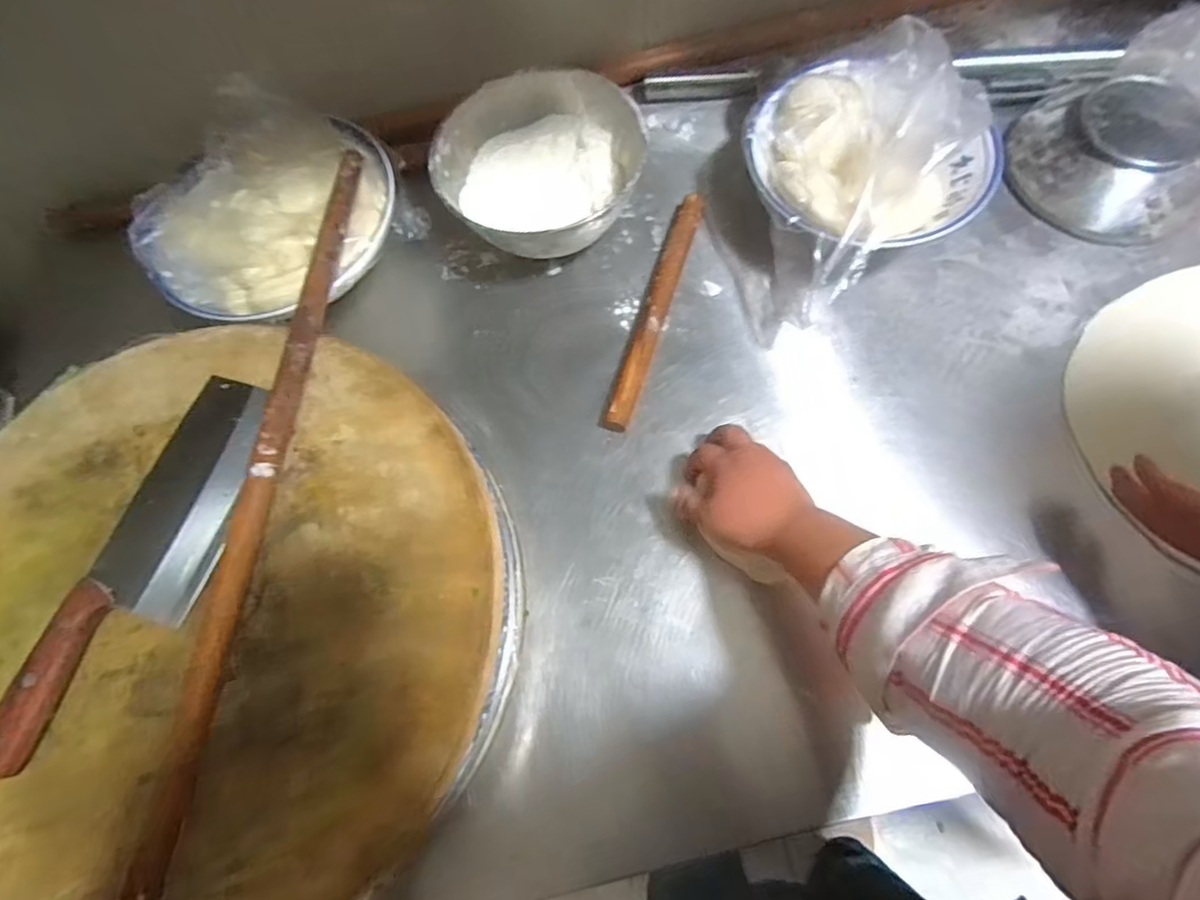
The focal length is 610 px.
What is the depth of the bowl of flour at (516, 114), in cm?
63.3
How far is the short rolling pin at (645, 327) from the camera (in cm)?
61.2
